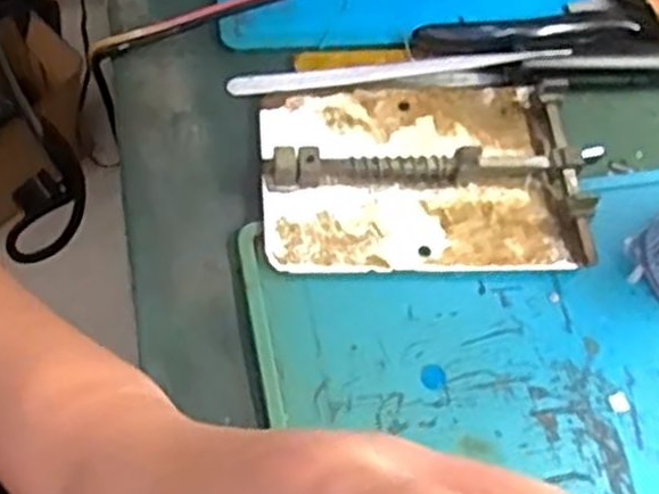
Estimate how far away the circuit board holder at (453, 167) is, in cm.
32.3
